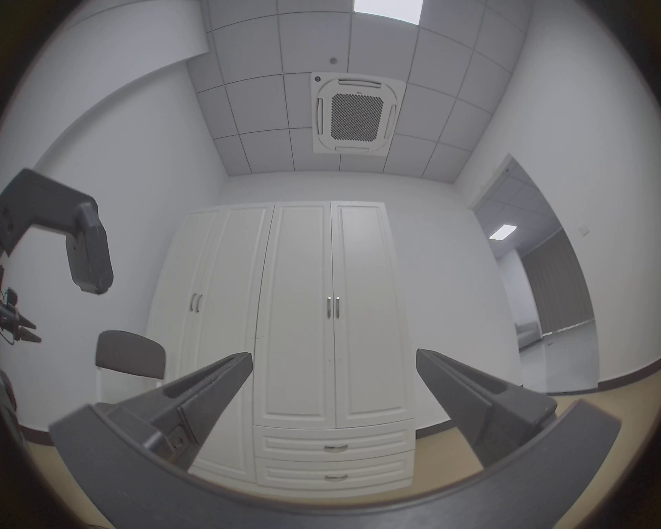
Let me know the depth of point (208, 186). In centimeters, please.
177 centimeters
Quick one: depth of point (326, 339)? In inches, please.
33 inches
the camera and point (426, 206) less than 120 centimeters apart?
nope
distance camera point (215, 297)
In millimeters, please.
905 millimeters
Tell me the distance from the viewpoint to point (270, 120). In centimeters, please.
158 centimeters
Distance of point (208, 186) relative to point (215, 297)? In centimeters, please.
162 centimeters
